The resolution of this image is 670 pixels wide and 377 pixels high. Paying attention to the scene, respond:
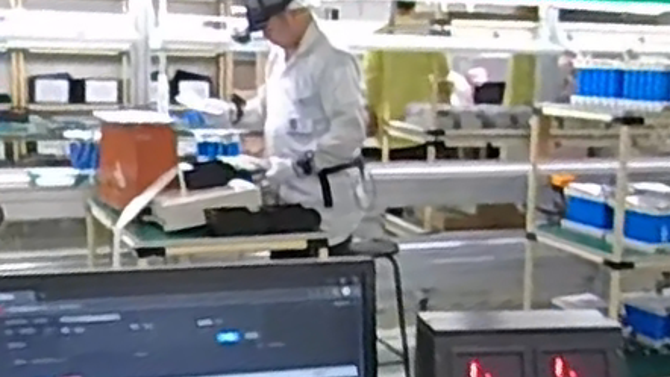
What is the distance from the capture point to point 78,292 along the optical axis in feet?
3.000

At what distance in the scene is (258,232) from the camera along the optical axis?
285.9 centimetres

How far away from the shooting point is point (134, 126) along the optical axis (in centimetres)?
284.7

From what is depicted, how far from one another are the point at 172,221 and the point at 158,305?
1889mm

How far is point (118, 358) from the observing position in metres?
0.924

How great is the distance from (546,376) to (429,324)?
0.398 feet

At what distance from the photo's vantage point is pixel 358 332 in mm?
986

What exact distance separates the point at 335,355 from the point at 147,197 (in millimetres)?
1959

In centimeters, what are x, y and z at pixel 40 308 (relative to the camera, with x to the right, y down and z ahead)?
(-27.9, 11.4, 90.2)

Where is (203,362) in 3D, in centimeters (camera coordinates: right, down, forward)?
(-13.0, 17.3, 94.6)

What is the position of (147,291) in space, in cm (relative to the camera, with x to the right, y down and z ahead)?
(-18.3, 10.1, 93.5)

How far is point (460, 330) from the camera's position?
0.891 m

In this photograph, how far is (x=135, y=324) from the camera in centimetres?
93.0

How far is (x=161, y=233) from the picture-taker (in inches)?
110.40

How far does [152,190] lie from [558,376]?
2.069 meters

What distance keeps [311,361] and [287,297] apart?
0.232 feet

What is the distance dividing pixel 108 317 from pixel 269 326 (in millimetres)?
158

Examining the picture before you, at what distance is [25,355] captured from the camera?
0.898m
